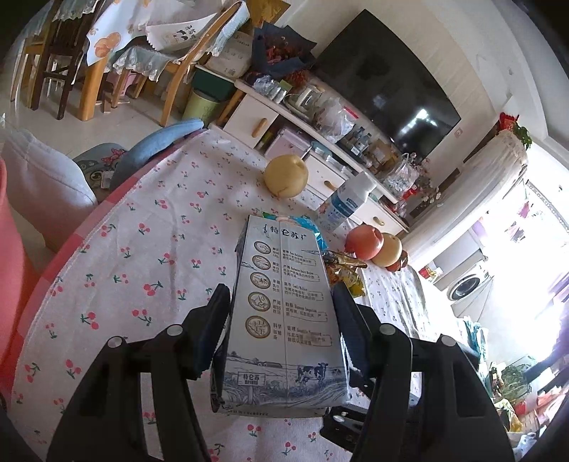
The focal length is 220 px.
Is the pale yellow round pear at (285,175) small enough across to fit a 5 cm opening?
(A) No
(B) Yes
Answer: (A)
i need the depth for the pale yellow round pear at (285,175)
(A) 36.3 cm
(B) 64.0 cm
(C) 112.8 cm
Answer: (A)
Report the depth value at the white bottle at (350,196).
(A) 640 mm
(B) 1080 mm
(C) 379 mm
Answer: (C)
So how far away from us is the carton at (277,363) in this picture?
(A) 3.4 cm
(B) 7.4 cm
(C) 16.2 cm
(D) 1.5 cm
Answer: (B)
